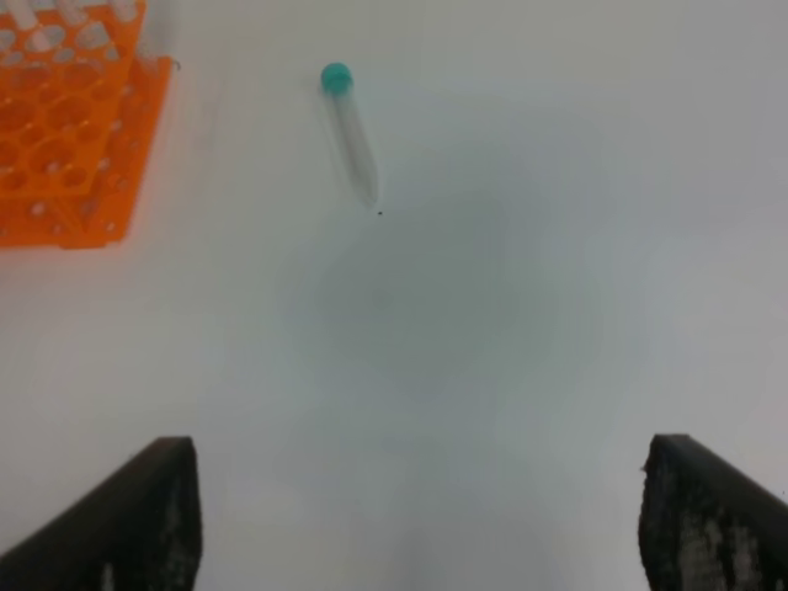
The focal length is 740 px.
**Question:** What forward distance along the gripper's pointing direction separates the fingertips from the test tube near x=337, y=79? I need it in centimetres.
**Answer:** 43.9 cm

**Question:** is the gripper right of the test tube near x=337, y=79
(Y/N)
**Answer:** Y

